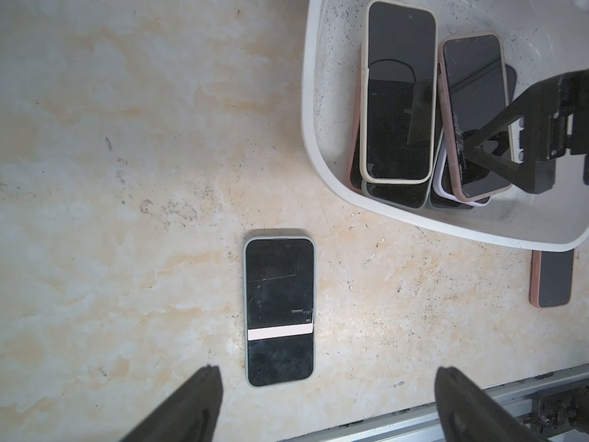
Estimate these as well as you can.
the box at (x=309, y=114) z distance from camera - 0.184 m
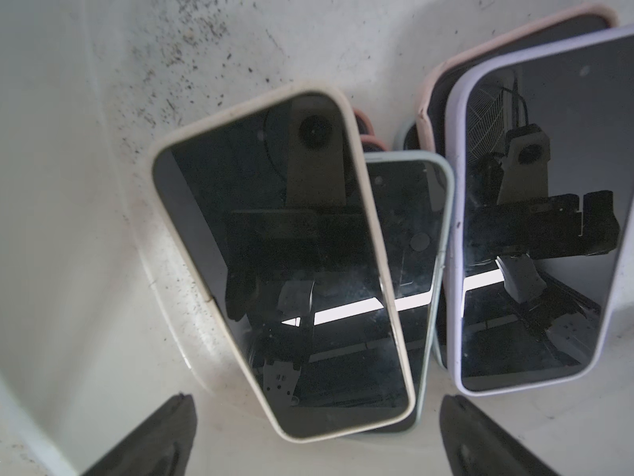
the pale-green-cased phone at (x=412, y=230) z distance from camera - 0.107 m
